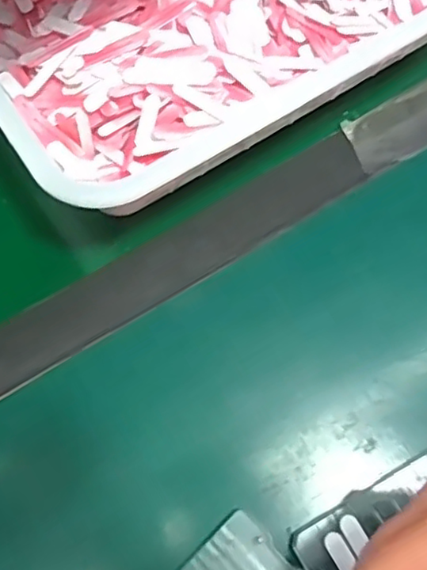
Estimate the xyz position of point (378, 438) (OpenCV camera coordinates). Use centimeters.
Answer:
(9.7, 9.1, 37.5)

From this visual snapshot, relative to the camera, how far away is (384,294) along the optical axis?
0.405 metres

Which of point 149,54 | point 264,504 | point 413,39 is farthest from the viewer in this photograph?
point 413,39

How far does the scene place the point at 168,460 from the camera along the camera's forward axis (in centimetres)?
37.7

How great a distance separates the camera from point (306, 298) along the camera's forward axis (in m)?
0.401

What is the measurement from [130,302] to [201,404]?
81mm

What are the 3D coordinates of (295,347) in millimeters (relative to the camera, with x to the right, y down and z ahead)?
(51, 39, 393)

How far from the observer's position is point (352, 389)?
1.265 feet

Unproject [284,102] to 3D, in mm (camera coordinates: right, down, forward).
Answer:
(47, -121, 405)

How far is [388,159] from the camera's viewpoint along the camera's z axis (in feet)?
1.436

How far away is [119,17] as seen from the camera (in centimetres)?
40.9

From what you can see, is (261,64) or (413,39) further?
(413,39)

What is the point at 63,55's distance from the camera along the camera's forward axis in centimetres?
40.2

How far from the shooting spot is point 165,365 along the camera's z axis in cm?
39.4

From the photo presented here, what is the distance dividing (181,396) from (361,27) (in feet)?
0.958

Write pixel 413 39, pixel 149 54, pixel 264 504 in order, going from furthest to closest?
pixel 413 39 > pixel 149 54 > pixel 264 504

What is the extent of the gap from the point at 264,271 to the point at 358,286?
0.201 feet

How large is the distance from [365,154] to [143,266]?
6.96 inches

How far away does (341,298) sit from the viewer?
0.403 meters

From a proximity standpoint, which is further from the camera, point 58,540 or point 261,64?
point 261,64

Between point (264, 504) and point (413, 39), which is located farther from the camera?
point (413, 39)

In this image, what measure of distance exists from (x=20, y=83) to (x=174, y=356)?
0.690ft

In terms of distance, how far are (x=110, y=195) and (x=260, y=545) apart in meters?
0.217
